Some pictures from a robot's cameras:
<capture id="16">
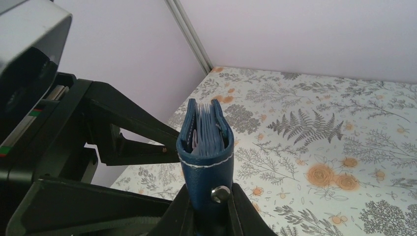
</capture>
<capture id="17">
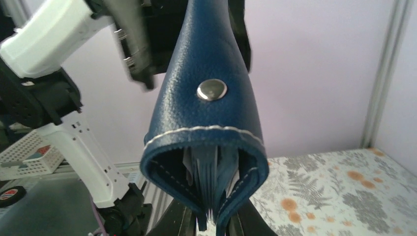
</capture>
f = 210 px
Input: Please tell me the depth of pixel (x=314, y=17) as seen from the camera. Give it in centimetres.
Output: Pixel (x=314, y=17) is at a depth of 58.4 centimeters.
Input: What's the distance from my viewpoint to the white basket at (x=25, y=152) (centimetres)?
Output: In this image, the depth of the white basket at (x=25, y=152) is roughly 84.5 centimeters.
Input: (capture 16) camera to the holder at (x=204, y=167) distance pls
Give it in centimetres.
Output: Measured from the camera, the holder at (x=204, y=167) is 6.3 centimeters away.
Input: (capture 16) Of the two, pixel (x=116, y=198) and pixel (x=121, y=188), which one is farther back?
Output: Checking pixel (x=116, y=198) against pixel (x=121, y=188), the farther from the camera turns out to be pixel (x=121, y=188).
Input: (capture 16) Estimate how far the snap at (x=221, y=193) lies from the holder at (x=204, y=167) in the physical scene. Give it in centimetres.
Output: The Euclidean distance from the holder at (x=204, y=167) to the snap at (x=221, y=193) measures 1.3 centimeters.
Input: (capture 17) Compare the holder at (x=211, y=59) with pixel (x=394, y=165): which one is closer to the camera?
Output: Of the holder at (x=211, y=59) and pixel (x=394, y=165), the camera is closer to the holder at (x=211, y=59).
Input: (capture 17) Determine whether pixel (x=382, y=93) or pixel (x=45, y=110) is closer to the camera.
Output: When pixel (x=382, y=93) and pixel (x=45, y=110) are compared by distance to the camera, the closer is pixel (x=45, y=110).
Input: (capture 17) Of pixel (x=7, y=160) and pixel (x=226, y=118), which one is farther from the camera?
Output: Comparing how far pixel (x=226, y=118) and pixel (x=7, y=160) are from the camera, the farther is pixel (x=7, y=160).
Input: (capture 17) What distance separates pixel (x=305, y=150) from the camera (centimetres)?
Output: From where the picture was taken, pixel (x=305, y=150) is about 77.7 centimeters away.
